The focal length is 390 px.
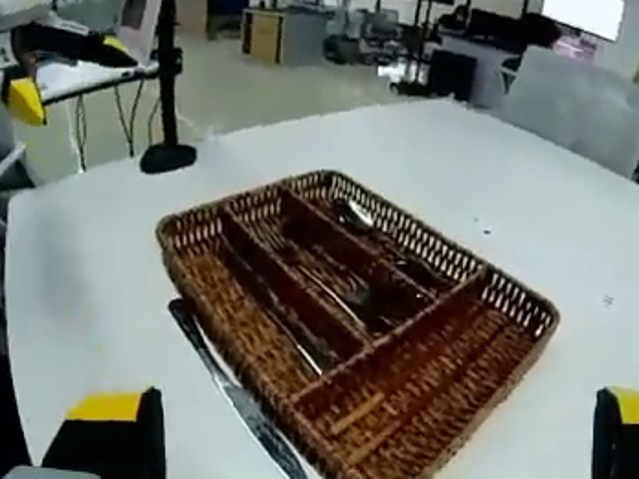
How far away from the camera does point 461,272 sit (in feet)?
1.31

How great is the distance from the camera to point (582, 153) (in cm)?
89.3

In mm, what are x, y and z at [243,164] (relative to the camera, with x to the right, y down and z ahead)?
(-130, -126, 640)

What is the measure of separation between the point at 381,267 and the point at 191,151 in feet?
1.37

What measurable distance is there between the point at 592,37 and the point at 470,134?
274.5 cm

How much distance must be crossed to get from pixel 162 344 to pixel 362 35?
556.9 centimetres

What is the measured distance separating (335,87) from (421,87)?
3.403ft

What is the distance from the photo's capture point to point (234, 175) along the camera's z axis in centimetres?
60.4

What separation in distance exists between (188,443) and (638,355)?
0.46m

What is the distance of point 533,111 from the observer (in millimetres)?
989

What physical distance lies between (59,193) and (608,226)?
942 mm

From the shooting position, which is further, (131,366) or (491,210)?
(491,210)

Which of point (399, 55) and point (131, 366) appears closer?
point (131, 366)

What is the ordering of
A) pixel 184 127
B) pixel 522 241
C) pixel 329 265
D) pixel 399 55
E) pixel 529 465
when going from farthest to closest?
pixel 399 55
pixel 184 127
pixel 522 241
pixel 329 265
pixel 529 465

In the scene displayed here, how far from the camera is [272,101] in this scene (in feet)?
11.51

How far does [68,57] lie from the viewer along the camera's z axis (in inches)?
12.22

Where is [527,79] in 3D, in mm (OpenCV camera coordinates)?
(621, -490, 987)

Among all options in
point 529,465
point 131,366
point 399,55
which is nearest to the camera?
point 529,465

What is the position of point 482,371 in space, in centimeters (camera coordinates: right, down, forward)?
(14.2, 12.0, 31.1)

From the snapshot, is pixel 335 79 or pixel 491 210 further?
pixel 335 79

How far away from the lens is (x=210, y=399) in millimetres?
288

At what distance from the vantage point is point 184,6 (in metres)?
5.38

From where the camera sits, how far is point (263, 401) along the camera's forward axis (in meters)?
0.27
